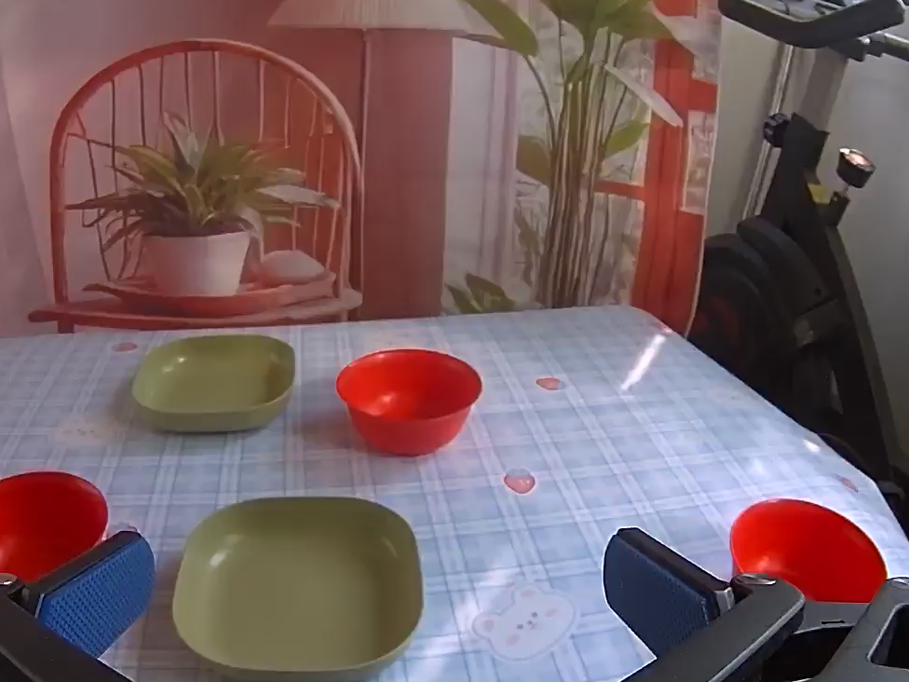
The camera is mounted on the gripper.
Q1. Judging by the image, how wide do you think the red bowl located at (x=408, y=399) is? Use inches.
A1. About 4.3 in

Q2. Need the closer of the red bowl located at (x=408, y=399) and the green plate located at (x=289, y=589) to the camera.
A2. The green plate

